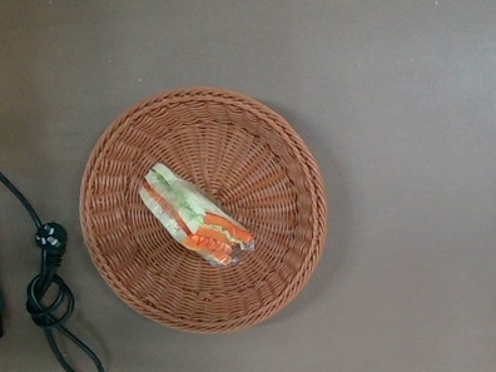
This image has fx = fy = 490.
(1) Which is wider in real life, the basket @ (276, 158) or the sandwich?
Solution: basket
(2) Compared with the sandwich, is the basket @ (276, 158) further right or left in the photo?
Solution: right
